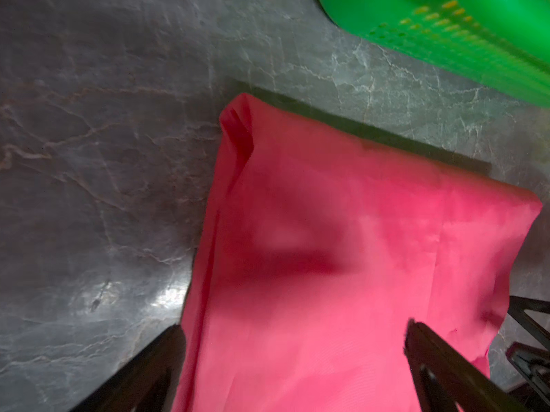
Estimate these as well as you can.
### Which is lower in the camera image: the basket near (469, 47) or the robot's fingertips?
the robot's fingertips

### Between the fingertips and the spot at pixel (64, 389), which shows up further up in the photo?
the fingertips

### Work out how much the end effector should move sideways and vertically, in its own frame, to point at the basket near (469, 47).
9.4cm to the right, then 10.3cm up

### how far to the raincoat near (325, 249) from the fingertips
4.2cm

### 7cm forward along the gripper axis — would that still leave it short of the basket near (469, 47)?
yes

